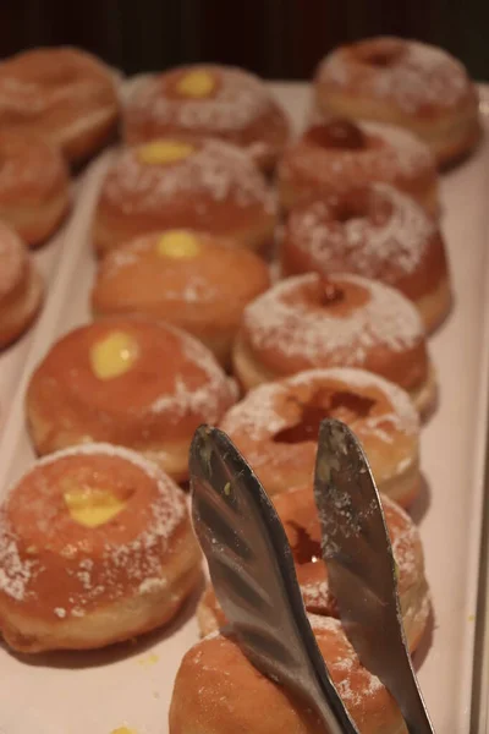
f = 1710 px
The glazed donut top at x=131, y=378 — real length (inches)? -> 3.2 in
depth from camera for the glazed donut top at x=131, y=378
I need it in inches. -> 27.7 in
